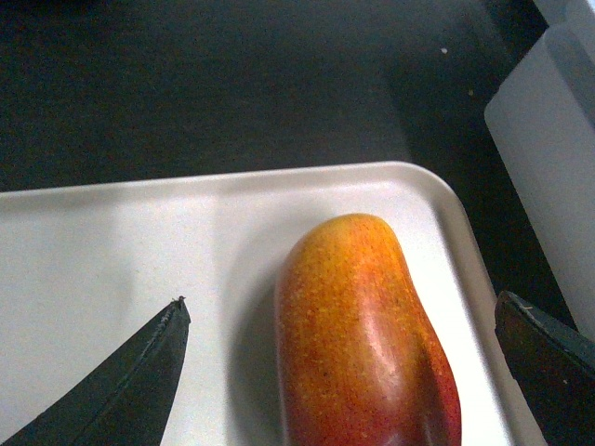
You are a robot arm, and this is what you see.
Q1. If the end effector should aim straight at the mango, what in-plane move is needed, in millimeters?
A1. 8 mm right / 15 mm down

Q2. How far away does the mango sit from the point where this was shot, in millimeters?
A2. 114 mm

